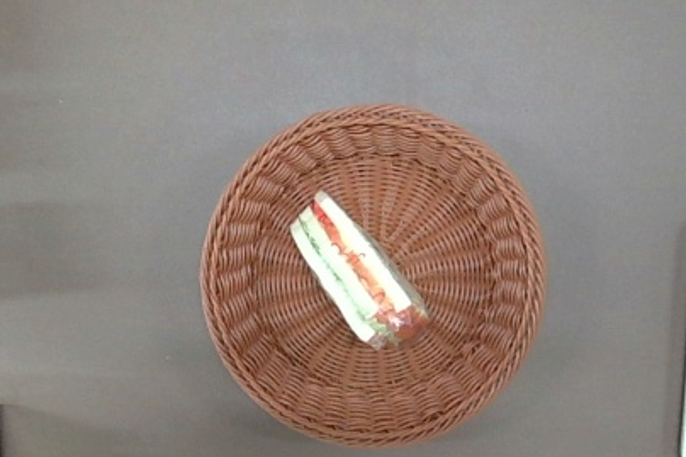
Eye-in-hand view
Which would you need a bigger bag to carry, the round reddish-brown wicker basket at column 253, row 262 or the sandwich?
The round reddish-brown wicker basket.
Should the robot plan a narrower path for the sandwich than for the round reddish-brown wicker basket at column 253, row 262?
Yes.
